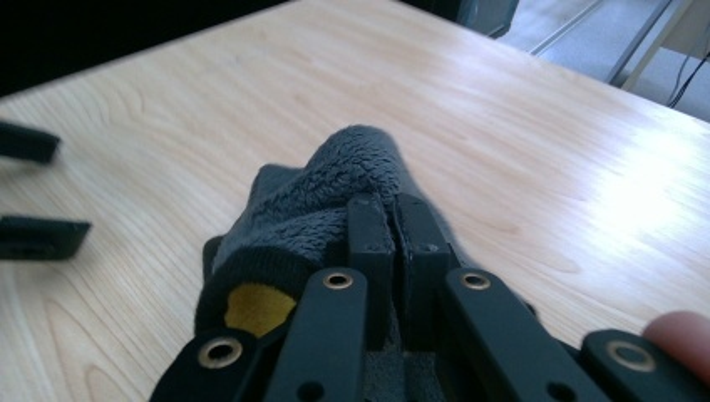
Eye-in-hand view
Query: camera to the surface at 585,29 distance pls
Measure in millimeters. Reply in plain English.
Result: Looking through the camera, the surface at 585,29 is about 1953 millimeters away.
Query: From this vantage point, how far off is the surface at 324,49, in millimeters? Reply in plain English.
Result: The surface at 324,49 lies at roughly 386 millimeters from the camera.
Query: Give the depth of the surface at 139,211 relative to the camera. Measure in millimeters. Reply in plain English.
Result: Looking through the camera, the surface at 139,211 is about 236 millimeters away.
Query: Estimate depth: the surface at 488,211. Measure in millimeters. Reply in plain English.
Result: From the viewpoint of this photo, the surface at 488,211 is 251 millimeters away.
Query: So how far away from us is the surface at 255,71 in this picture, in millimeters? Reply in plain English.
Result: The depth of the surface at 255,71 is 352 millimeters.
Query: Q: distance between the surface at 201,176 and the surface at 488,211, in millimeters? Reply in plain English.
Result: The 3D distance between the surface at 201,176 and the surface at 488,211 comes to 202 millimeters.
